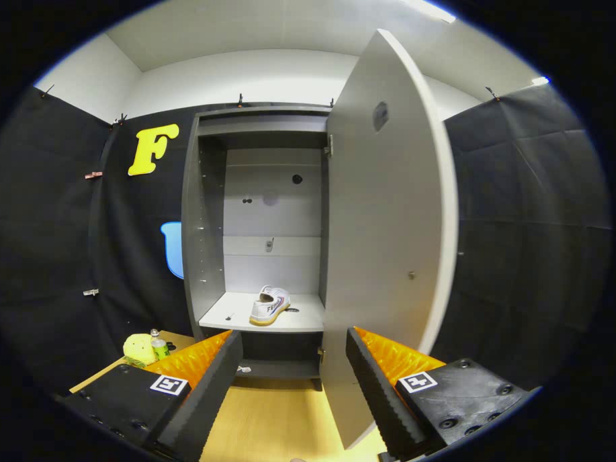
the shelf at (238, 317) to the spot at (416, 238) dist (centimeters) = 51
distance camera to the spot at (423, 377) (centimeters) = 6
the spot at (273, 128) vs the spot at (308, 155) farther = spot at (308, 155)
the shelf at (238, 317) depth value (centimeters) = 53
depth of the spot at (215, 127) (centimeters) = 52
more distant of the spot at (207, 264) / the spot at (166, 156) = spot at (166, 156)
